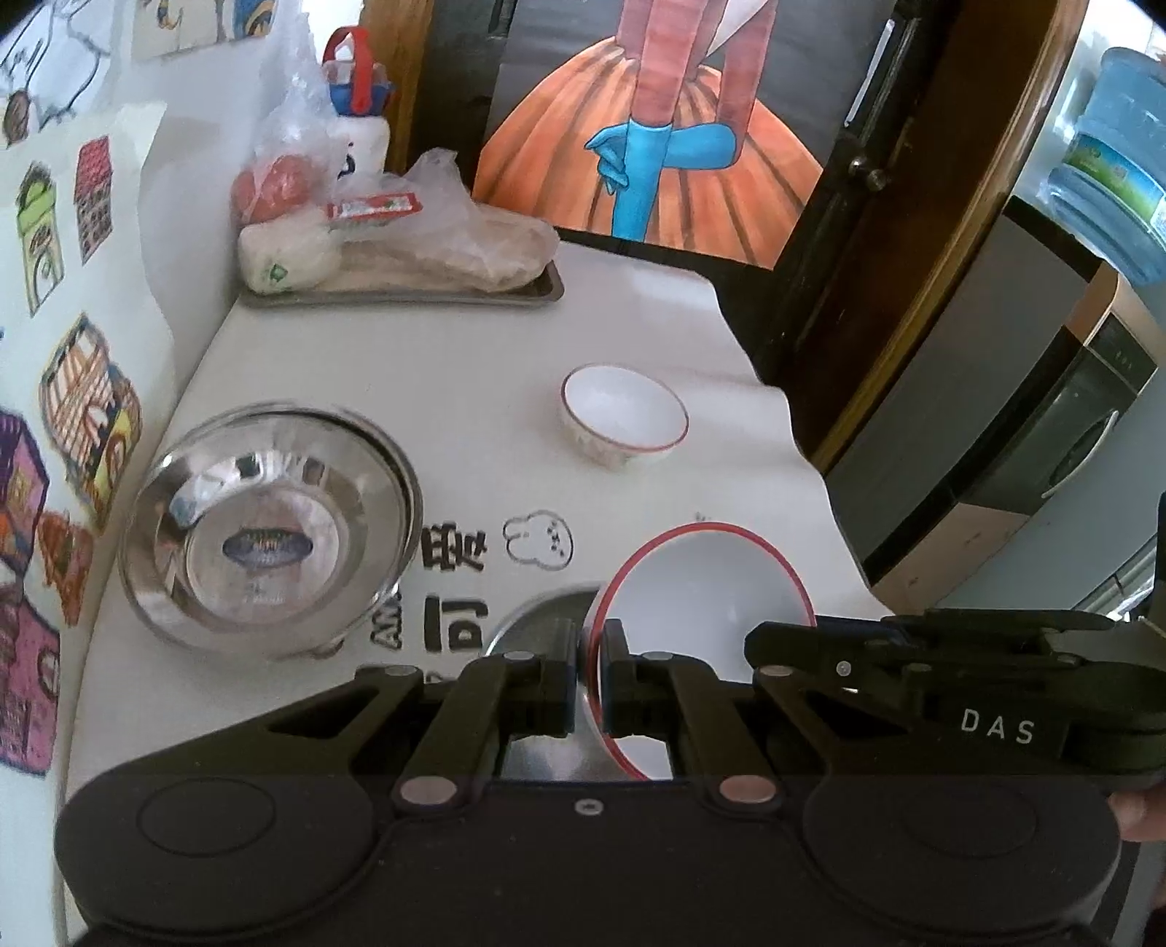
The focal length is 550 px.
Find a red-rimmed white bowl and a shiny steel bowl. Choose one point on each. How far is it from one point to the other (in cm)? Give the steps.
Red-rimmed white bowl: at (625, 419), depth ≈ 38.4 cm
Shiny steel bowl: at (277, 524), depth ≈ 25.8 cm
Difference across the image ≈ 20.6 cm
Depth difference = 38.4 − 25.8 = 12.6 cm
Distance = √(difference across the image² + depth difference²) = √(20.6² + 12.6²) = 24.1 cm
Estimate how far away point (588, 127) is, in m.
0.698
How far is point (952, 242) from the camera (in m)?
0.686
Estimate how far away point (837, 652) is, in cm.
15.2
